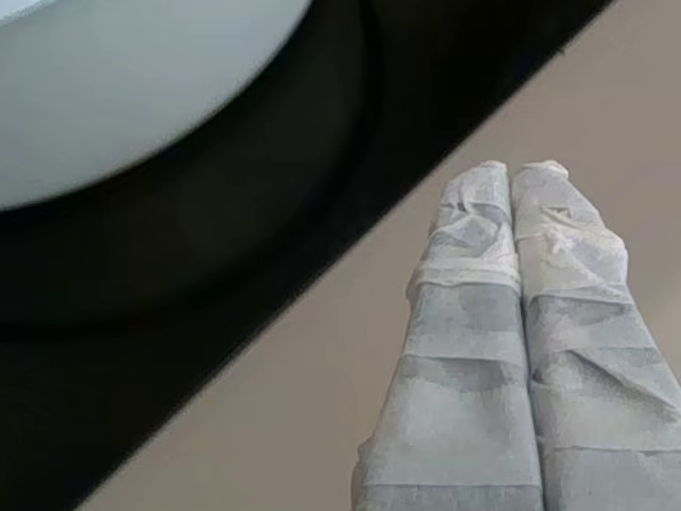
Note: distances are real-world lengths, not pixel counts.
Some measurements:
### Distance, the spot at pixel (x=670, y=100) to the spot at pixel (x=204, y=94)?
198 mm

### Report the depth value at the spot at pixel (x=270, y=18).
353 mm

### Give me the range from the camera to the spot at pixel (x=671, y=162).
335 mm

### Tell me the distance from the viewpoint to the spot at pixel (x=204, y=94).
350 mm

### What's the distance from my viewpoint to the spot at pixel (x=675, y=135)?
340 mm

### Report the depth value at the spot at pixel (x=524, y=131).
351 mm

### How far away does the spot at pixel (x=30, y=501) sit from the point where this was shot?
308 mm

